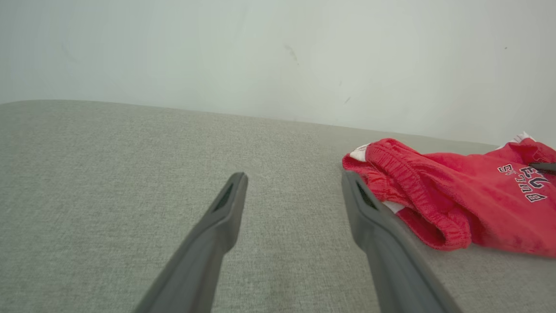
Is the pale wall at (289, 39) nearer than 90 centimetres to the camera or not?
yep
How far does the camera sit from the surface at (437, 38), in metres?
The surface at (437, 38) sits about 0.518 metres away.
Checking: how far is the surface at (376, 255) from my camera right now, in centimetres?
7.1 centimetres from the camera.
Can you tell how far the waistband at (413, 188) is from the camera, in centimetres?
I'd estimate 20.0 centimetres.
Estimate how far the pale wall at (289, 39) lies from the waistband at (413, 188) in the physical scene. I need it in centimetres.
Roughly 39.5 centimetres.
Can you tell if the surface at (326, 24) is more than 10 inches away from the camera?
yep
